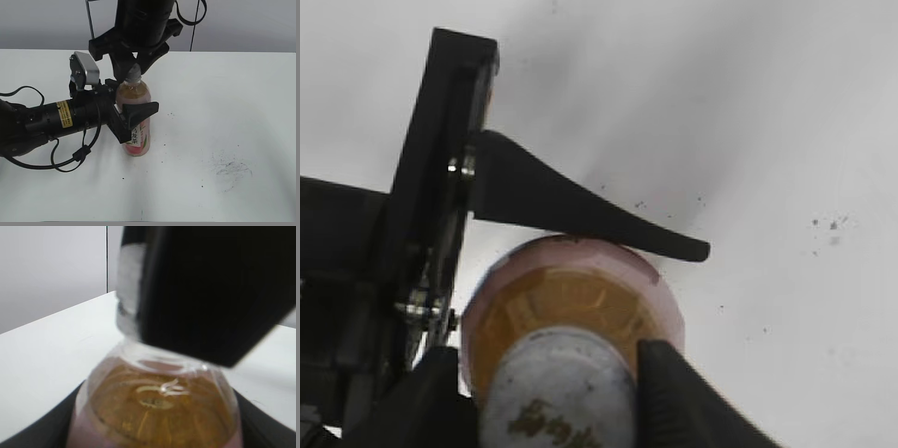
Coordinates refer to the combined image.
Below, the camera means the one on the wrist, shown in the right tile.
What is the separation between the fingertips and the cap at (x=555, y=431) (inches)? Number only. 0.7
